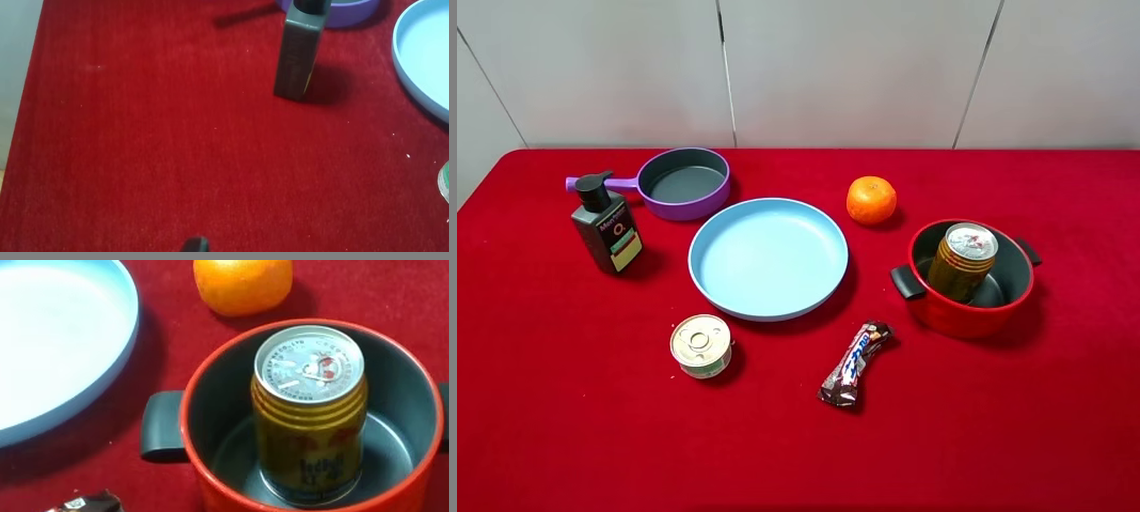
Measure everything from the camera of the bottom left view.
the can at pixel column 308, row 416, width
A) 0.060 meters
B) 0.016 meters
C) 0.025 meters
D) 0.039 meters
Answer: A
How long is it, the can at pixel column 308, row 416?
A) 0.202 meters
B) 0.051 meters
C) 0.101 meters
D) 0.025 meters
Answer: C
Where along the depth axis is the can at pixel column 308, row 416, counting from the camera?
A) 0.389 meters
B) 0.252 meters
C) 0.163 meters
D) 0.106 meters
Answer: A
